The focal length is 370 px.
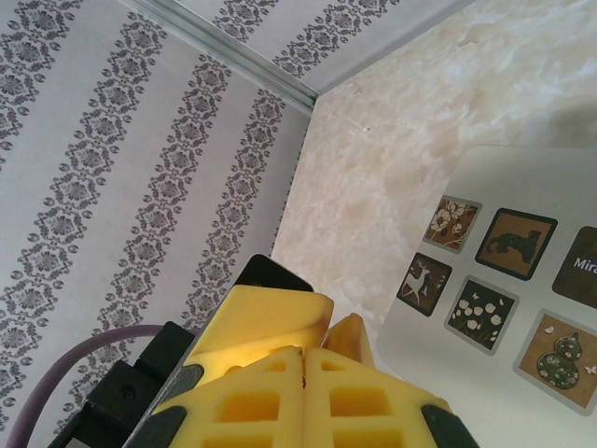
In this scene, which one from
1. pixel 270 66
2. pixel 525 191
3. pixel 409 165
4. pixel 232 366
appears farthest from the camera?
pixel 270 66

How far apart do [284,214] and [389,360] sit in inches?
17.85

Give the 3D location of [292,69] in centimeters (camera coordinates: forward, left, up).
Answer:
(75.9, 1.3, 32.8)

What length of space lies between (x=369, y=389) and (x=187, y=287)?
0.655 m

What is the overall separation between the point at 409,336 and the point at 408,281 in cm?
4.2

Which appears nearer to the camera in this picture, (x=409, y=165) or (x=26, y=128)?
(x=409, y=165)

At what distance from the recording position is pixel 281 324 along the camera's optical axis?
98mm

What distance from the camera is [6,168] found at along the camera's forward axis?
55.0cm

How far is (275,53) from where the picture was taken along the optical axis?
2.384 ft

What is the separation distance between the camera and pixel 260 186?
0.767 meters

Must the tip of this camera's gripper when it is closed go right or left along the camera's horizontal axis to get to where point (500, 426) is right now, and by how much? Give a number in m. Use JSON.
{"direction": "right", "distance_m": 0.108}

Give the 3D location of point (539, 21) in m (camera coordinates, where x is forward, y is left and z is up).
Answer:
(0.365, -0.242, 0.207)

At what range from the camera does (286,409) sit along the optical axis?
63 mm

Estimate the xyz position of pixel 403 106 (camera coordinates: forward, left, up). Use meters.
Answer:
(0.505, -0.145, 0.167)

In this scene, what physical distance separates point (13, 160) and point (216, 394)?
2.156 feet

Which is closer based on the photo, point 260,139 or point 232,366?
point 232,366

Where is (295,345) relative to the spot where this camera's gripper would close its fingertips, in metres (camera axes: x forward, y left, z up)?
(0.001, 0.002, 0.005)

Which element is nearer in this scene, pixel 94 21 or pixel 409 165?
pixel 409 165

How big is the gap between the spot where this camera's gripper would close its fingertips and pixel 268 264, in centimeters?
11.5

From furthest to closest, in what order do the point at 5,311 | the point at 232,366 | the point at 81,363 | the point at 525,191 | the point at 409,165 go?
the point at 81,363 > the point at 5,311 > the point at 409,165 > the point at 525,191 > the point at 232,366

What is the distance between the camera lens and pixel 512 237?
0.737 feet

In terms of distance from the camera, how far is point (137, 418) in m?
0.132

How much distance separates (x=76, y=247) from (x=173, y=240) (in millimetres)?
155

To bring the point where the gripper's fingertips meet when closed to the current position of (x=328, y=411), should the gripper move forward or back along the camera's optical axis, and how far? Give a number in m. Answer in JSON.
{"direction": "back", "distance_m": 0.030}

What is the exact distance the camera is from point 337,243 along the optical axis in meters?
0.526

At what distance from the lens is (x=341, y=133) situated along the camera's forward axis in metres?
0.622

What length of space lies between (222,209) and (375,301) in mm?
402
